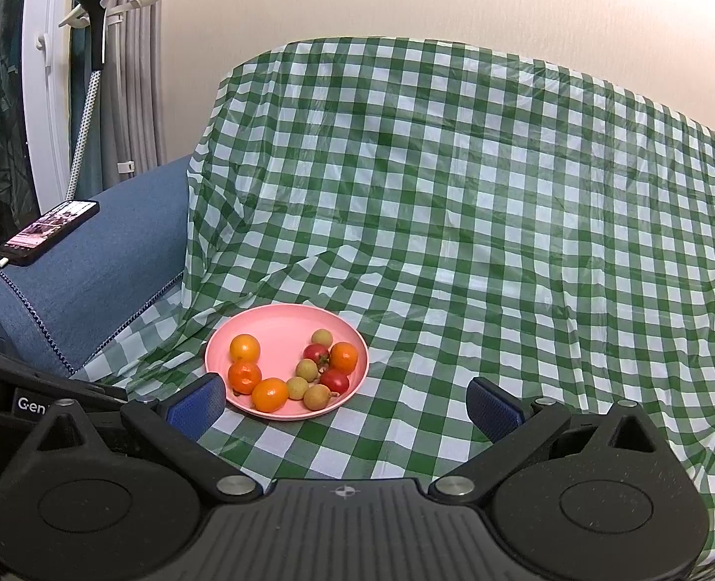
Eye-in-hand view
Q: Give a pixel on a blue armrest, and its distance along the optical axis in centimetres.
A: (101, 255), 38.1 cm
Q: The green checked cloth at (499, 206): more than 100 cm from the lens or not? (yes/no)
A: no
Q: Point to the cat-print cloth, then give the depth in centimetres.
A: I don't see the cat-print cloth anywhere in the frame.
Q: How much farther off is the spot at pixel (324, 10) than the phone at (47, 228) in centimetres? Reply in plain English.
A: Relative to the camera, the spot at pixel (324, 10) is deeper than the phone at (47, 228) by 40.6 cm.
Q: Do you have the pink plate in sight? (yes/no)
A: yes
